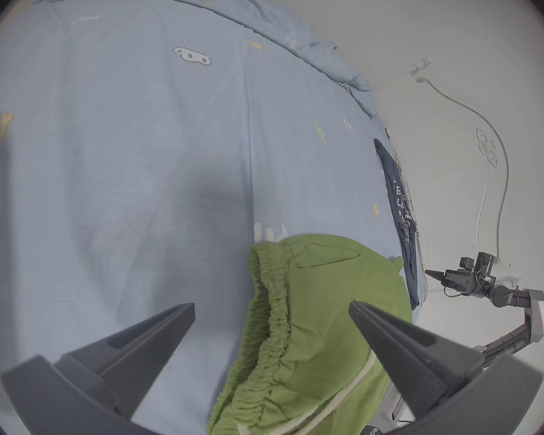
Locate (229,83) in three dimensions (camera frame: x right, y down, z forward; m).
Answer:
(-0.053, -0.172, 0.179)

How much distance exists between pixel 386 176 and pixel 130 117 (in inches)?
26.54

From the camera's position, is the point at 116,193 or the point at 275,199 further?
the point at 275,199

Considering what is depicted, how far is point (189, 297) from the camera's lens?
0.332 ft

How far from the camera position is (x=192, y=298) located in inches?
4.01

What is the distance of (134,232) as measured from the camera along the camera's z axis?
9.0 cm

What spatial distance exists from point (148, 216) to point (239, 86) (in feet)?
0.651

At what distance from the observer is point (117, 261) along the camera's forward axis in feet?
0.260

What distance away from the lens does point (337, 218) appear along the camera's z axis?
0.794 ft

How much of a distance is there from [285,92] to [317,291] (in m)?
0.308

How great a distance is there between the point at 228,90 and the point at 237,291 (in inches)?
8.73

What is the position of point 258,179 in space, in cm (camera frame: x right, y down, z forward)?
(-1.3, -3.9, 16.7)

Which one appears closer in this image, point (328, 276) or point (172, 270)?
point (172, 270)

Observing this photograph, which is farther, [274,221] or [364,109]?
[364,109]

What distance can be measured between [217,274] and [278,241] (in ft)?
0.216

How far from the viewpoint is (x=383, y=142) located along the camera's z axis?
28.97 inches

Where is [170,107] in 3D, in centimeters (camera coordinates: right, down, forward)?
(-9.4, -10.3, 12.5)

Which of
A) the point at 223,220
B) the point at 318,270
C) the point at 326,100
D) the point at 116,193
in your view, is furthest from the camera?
the point at 326,100

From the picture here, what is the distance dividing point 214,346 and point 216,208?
0.107 m

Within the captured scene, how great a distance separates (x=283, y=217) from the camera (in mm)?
174

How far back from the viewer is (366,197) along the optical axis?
34.4 centimetres

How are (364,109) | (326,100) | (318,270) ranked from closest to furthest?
(318,270) < (326,100) < (364,109)

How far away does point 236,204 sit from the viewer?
144mm
